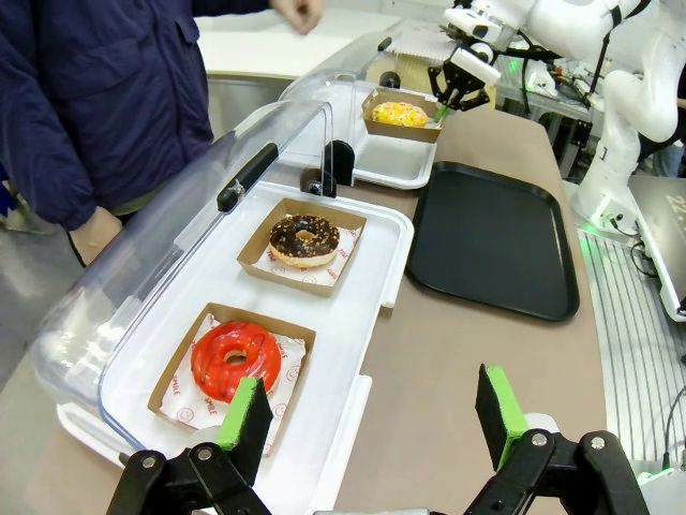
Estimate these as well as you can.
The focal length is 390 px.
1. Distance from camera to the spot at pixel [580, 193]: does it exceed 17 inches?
Yes.
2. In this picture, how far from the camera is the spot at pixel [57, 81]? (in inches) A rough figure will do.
About 17 inches.
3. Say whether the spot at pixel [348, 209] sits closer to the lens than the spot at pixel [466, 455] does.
No.
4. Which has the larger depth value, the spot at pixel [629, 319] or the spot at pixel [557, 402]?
The spot at pixel [629, 319].
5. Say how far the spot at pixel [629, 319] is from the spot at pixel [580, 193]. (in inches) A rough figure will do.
About 15 inches.
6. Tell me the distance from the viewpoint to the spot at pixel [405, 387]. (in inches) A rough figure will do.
About 16 inches.
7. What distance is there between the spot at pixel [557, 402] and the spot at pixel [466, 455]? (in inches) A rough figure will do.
About 5 inches.
